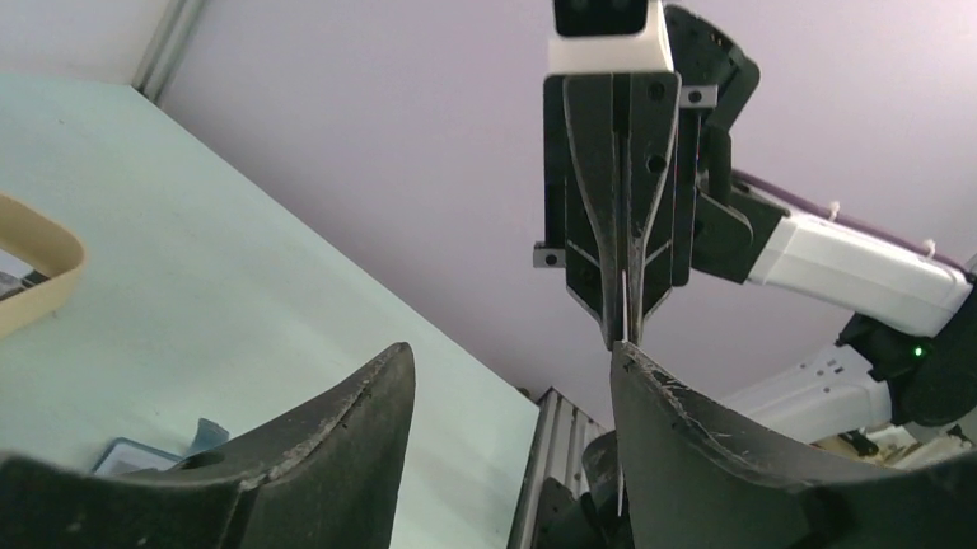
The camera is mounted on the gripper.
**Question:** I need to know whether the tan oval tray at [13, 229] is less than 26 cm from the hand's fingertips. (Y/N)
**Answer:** N.

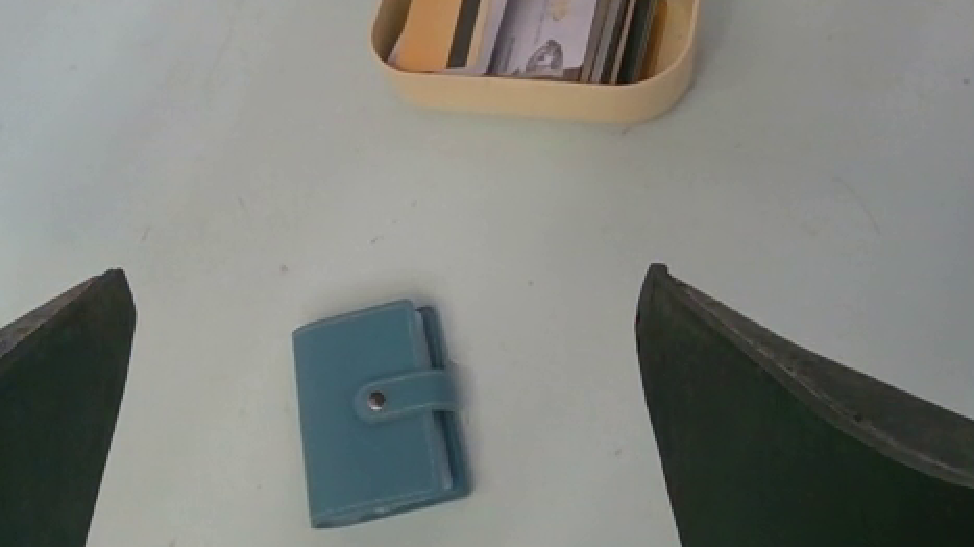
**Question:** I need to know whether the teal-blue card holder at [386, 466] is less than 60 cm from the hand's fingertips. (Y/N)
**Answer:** Y.

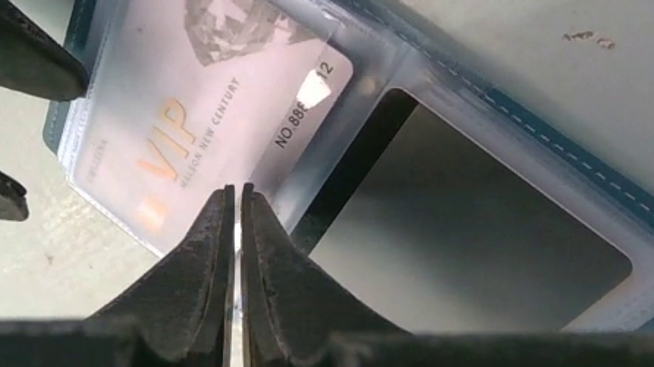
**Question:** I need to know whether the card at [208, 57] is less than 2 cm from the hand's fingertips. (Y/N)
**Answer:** N.

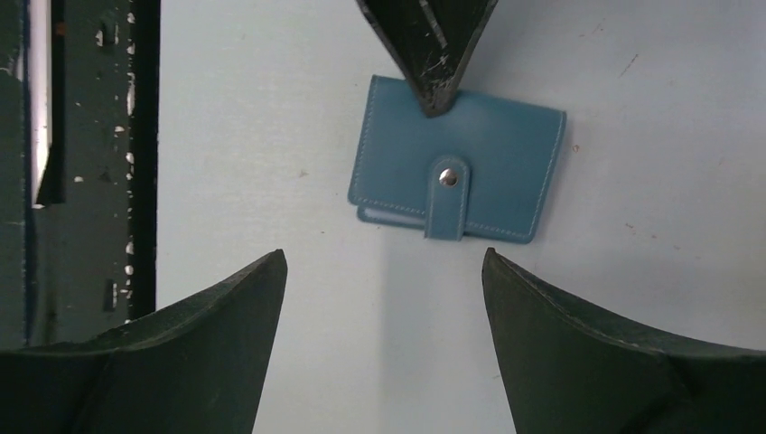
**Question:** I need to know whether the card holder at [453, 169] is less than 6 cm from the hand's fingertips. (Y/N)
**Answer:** N.

